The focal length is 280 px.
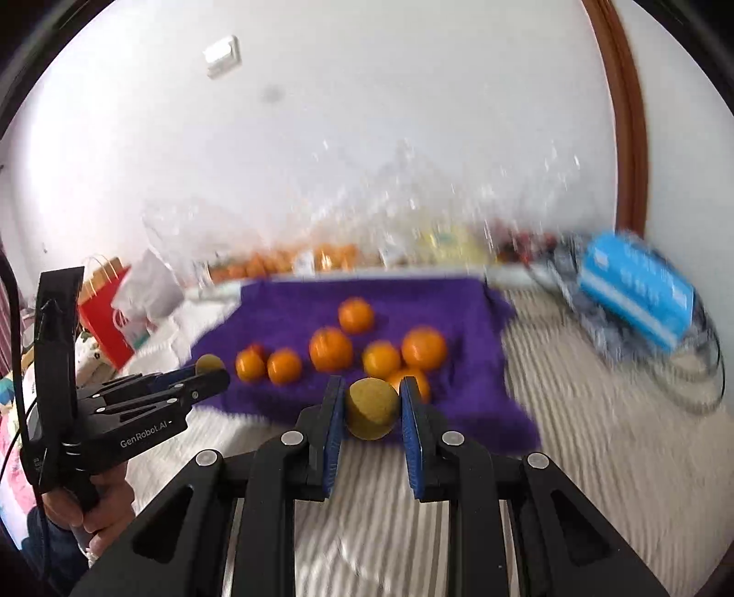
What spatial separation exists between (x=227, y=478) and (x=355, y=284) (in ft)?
1.09

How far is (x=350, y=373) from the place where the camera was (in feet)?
0.92

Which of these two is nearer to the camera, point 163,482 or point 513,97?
point 163,482

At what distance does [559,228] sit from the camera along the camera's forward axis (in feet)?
1.42

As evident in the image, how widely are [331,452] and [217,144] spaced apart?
65.4 cm

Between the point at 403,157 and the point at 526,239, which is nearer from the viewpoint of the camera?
the point at 526,239

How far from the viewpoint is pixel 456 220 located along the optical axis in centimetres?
38.9

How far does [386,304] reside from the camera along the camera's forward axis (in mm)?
368

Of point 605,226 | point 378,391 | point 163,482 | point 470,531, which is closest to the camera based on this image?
point 470,531

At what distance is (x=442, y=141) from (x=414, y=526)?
0.53m

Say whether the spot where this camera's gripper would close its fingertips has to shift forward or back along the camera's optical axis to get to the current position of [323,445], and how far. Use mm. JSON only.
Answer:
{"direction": "back", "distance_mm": 53}

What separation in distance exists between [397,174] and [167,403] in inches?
17.75

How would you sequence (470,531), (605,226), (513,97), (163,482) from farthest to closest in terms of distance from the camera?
(605,226)
(513,97)
(163,482)
(470,531)

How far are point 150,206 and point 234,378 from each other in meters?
0.32

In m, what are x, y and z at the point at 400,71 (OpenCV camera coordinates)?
(0.049, -0.418, 0.356)

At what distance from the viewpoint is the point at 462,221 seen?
382mm

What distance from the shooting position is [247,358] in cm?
28.2

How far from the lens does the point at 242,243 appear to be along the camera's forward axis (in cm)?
51.8

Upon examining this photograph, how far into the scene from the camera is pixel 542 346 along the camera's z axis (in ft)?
0.86

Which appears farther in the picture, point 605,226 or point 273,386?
point 605,226

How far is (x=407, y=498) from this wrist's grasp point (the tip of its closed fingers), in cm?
10.6

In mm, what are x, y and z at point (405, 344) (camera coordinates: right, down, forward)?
(31, 30, 260)

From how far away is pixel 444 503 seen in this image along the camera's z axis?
160mm

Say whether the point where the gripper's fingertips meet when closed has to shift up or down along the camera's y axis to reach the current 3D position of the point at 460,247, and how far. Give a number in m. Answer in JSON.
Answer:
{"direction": "up", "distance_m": 0.124}

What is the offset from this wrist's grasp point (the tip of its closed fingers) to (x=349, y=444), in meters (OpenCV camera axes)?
(-0.020, 0.073, 0.088)

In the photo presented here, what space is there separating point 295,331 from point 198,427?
17.3cm

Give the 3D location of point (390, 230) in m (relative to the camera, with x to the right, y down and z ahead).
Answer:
(0.028, -0.129, 0.432)
